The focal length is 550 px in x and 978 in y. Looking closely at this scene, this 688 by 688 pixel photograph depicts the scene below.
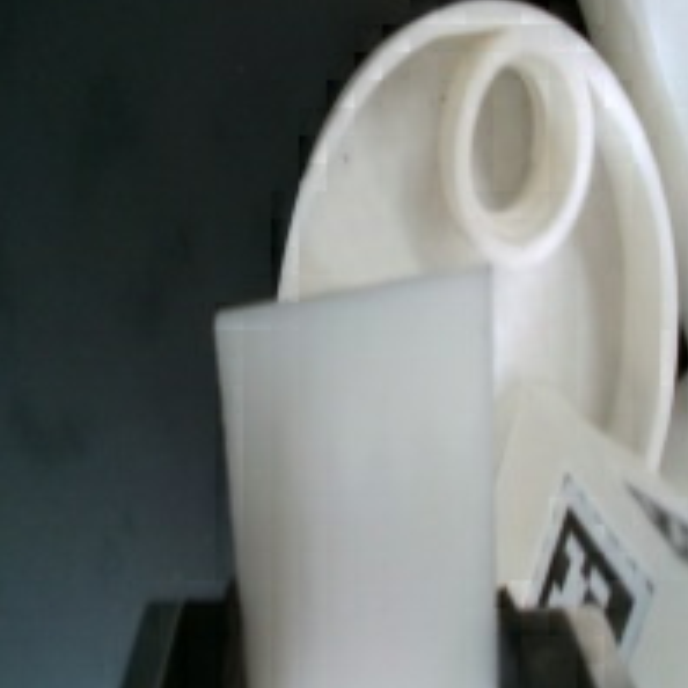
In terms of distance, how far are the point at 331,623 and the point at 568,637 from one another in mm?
45

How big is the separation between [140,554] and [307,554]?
8.6cm

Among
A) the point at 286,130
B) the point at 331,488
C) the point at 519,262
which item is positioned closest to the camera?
the point at 331,488

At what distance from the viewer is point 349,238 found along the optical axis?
0.153m

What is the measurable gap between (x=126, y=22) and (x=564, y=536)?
0.134 meters

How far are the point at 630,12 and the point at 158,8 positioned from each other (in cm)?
11.9

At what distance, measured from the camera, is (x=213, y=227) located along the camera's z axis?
160 mm

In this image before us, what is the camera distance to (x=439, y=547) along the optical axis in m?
0.112

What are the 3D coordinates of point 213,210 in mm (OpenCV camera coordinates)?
(-38, -22, 159)

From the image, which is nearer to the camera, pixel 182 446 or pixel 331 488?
pixel 331 488

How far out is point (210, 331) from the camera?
0.165m

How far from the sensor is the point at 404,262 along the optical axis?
0.155 meters

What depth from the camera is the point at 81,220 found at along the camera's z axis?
15.8 cm

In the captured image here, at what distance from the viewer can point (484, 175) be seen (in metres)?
0.156

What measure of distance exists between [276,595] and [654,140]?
106mm

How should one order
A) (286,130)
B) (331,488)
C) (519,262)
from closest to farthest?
(331,488) → (519,262) → (286,130)

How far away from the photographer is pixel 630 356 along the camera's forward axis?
0.508 ft

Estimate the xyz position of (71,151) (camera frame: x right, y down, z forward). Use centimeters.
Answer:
(-7.7, -3.1, 15.5)

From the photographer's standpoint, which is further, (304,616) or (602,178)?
(602,178)

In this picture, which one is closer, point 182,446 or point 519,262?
point 519,262

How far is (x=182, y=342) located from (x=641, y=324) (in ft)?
0.424

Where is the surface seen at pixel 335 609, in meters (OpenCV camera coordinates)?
(-0.002, 0.031, 0.113)

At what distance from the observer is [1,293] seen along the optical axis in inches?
6.29
